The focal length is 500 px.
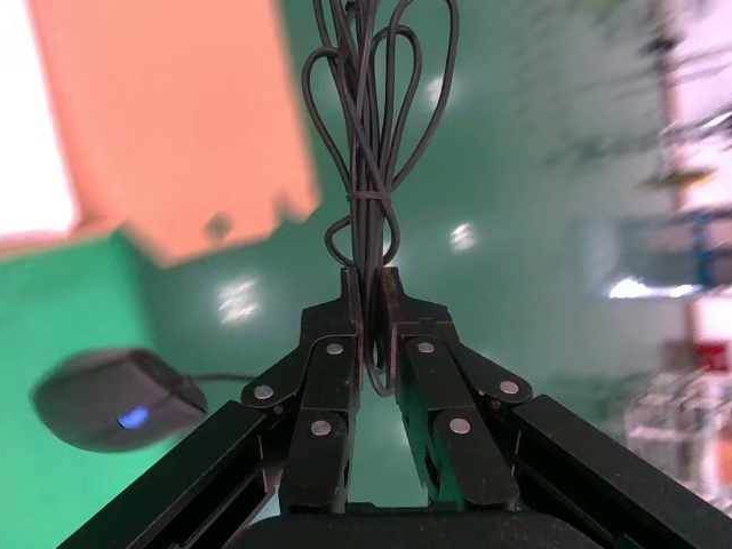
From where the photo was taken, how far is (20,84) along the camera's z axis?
389 mm

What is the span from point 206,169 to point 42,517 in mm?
326

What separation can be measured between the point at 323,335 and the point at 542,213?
50.41 inches

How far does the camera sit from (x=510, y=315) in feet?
3.745

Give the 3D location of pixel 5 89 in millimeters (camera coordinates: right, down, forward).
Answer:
(-288, -148, 381)

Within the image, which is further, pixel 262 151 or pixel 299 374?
pixel 262 151

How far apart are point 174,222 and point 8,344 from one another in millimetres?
162

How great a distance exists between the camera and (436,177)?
90.1cm

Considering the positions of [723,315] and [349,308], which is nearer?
[349,308]

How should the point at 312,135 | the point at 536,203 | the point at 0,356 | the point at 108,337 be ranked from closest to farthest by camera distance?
the point at 0,356
the point at 108,337
the point at 312,135
the point at 536,203

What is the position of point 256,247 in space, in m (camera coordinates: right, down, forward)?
(-0.129, -0.031, 0.580)

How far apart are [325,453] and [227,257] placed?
0.488 metres

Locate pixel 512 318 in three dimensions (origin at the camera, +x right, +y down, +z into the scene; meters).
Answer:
(0.331, 0.100, 1.149)

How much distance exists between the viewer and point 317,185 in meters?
0.569

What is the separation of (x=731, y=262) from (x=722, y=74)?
3.687 feet

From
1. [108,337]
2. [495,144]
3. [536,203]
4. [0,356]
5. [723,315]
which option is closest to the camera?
[0,356]

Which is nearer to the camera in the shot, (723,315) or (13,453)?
(13,453)

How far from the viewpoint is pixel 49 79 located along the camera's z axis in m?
0.406

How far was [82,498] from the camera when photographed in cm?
41.4

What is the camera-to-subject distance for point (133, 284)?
46.1 centimetres

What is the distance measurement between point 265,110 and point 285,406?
0.463 meters

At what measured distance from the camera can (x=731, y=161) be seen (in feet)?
10.258

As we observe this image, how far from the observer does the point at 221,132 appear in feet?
1.543
